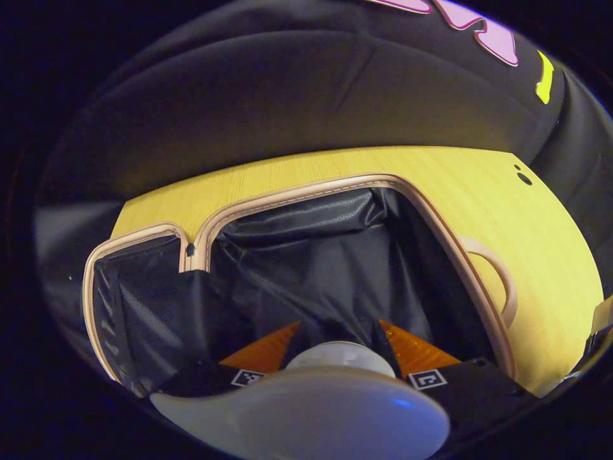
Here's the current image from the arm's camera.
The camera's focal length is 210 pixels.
the surface at [234, 133] distance from lens: 26.9 cm
distant one of the surface at [291, 219], the surface at [294, 128]: the surface at [294, 128]
the surface at [427, 222]-the surface at [449, 372] closer to camera: the surface at [449, 372]
depth of the surface at [239, 368]: 7.5 cm
depth reading for the surface at [325, 212]: 21.6 cm
the surface at [234, 133] distance from the surface at [449, 372]: 36.7 cm
